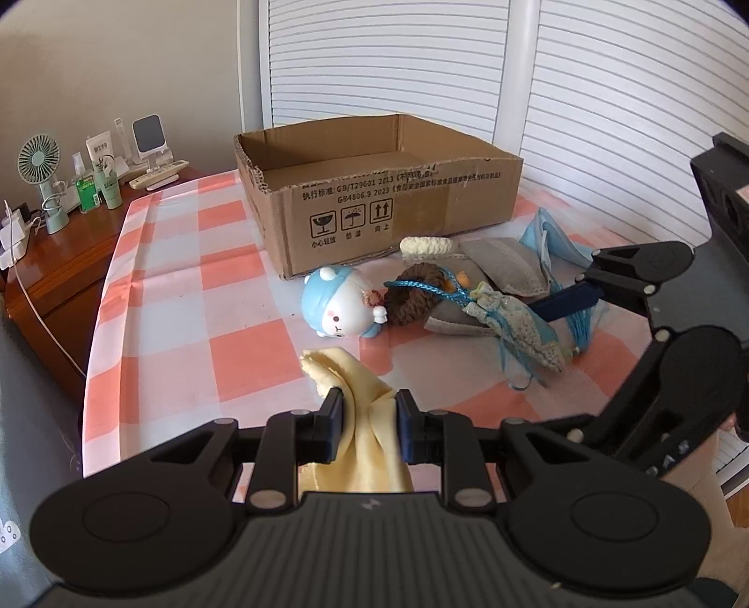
Say the depth of the blue-white plush toy. Report lengths in centimetres. Say it as you would aloud.
Twenty centimetres
I need the width of the blue-white plush toy. Report lengths in centimetres. Say it as you would aloud.
Four centimetres
From the camera, how far is the yellow cloth at (368, 463)? Report lengths in centimetres. Say it as you would aloud.
Thirteen centimetres
At what distance from the camera does the cardboard box appear? Report lengths in centimetres. Say it as you would aloud.
Twenty-three centimetres
